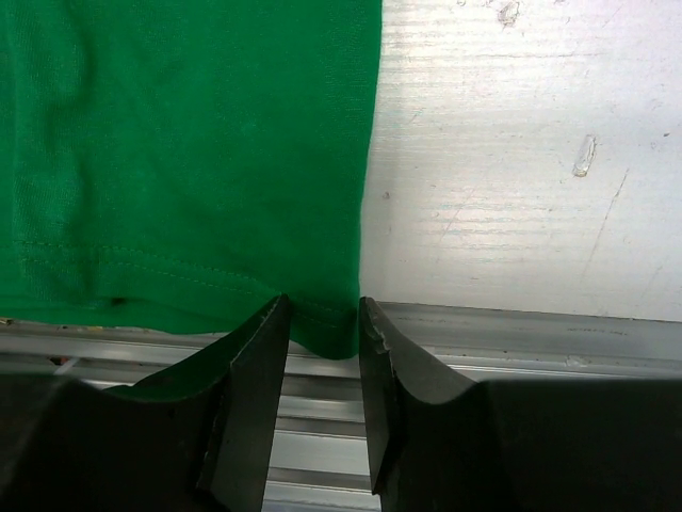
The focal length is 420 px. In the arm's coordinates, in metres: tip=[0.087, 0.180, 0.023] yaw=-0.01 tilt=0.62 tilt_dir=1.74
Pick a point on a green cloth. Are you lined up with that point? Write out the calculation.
Green cloth: pixel (185, 139)
Where the gripper would land, going straight down: (327, 300)
Offset right in the picture ≈ -0.049 m
Offset up in the picture ≈ 0.059 m
Picture right, in the arm's axes = (cos(yaw), sin(yaw)) = (cos(-0.01), sin(-0.01)) = (1.000, -0.010)
Picture up, in the arm's axes = (-sin(yaw), cos(yaw)) = (0.010, 1.000)
Move = offset right × picture right + offset up × picture up = -0.049 × (1.000, -0.010) + 0.059 × (0.010, 1.000) = (-0.048, 0.059) m
Target = tip + move = (0.087, 0.180) + (-0.048, 0.059) = (0.039, 0.239) m
Length of the move = √((-0.048)² + 0.059²) = 0.076 m
Lined up (within 0.02 m)? 0.076 ≥ 0.02, so no
